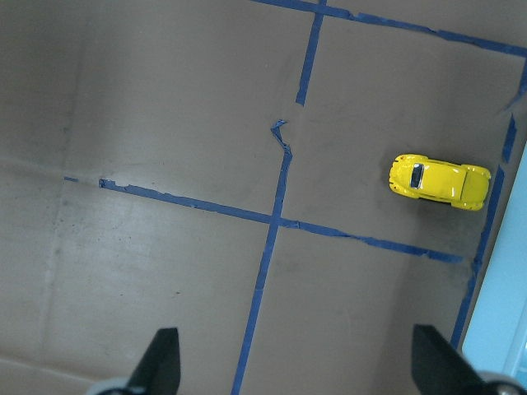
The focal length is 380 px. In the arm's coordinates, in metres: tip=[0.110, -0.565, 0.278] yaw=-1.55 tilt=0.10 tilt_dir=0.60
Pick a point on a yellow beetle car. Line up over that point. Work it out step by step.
Yellow beetle car: at (417, 176)
Spot straight below the gripper: (290, 244)
Error right in the picture ≈ 0.136 m
Error up in the picture ≈ 0.075 m
Picture right, in the arm's axes = (cos(yaw), sin(yaw)) = (cos(-1.55), sin(-1.55)) = (0.021, -1.000)
Picture up, in the arm's axes = (-sin(yaw), cos(yaw)) = (1.000, 0.021)
Move = error right × picture right + error up × picture up = 0.136 × (0.021, -1.000) + 0.075 × (1.000, 0.021) = (0.078, -0.134) m
New position = tip + move = (0.110, -0.565) + (0.078, -0.134) = (0.188, -0.699) m
Length of the move = √(0.078² + (-0.134)²) = 0.155 m
Lined up before moving (within 0.02 m)? 0.155 ≥ 0.02, so no
